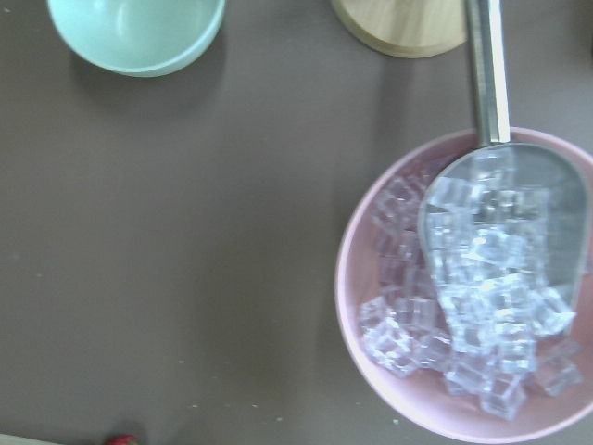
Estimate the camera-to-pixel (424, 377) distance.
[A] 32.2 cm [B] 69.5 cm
A
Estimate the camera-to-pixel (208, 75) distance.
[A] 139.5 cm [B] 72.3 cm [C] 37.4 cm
C
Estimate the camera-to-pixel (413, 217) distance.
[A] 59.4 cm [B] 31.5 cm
B
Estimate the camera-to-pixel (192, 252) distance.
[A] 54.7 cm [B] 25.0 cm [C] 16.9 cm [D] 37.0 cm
D
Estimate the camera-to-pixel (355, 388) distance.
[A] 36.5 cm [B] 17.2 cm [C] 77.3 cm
A
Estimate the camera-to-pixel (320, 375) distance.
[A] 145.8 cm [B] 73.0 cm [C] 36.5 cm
C
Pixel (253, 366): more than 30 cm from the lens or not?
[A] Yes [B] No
A
